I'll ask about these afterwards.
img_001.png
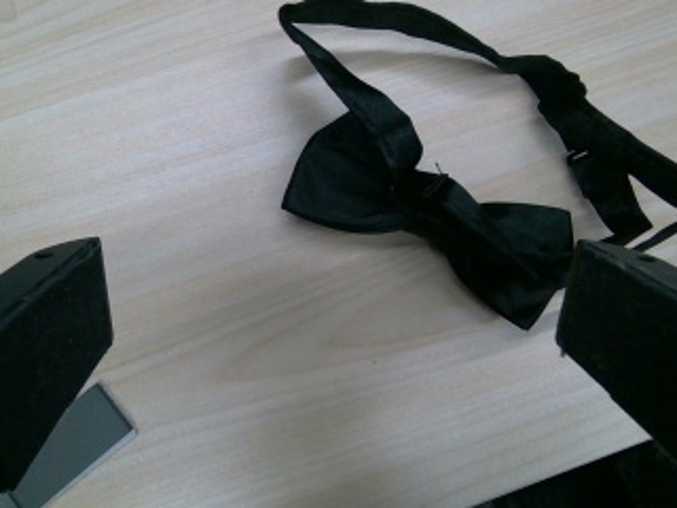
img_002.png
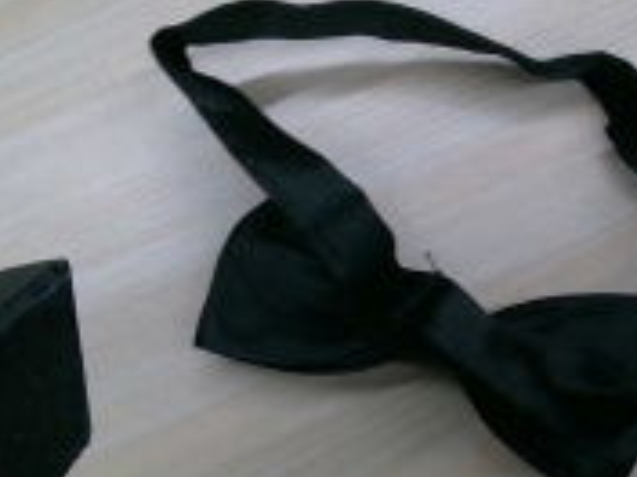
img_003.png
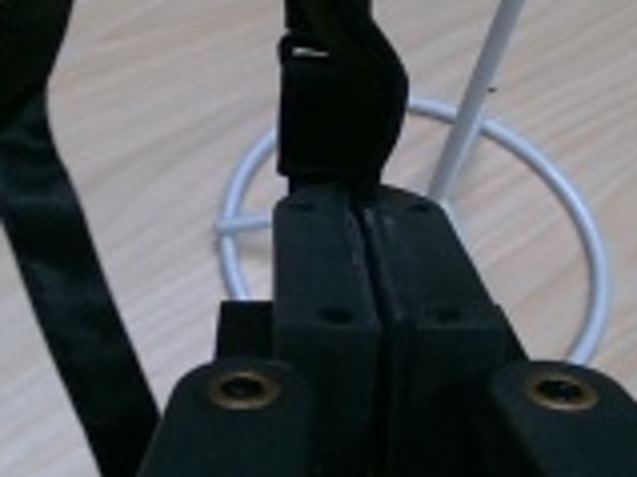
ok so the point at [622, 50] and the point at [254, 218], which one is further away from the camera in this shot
the point at [622, 50]

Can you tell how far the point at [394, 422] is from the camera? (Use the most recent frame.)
approximately 8.5 cm

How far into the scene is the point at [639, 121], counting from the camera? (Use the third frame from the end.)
approximately 18.9 cm

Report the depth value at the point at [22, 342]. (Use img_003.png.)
approximately 27.0 cm

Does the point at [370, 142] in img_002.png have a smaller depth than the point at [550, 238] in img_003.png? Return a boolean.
true

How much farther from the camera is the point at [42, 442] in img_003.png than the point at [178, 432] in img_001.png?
9.5 cm

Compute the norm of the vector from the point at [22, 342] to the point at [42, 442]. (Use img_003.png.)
approximately 3.4 cm

